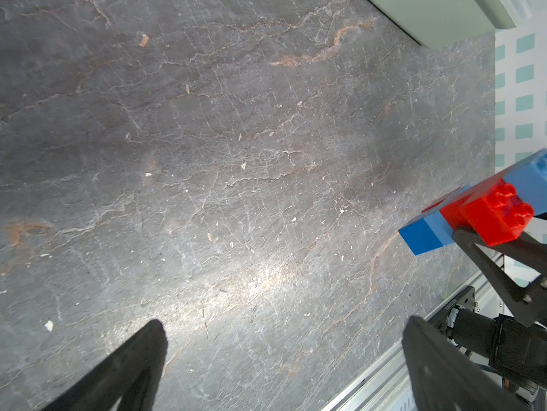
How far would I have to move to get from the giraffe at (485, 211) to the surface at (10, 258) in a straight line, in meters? Looks like 0.309 meters.
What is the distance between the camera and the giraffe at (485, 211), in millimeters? 167 millimeters from the camera.
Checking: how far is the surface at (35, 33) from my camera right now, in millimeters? Its depth is about 143 millimeters.
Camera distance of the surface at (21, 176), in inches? The camera is 5.7 inches from the surface at (21, 176).
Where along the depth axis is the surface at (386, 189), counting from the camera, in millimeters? 331 millimeters from the camera.
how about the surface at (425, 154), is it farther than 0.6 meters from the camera no
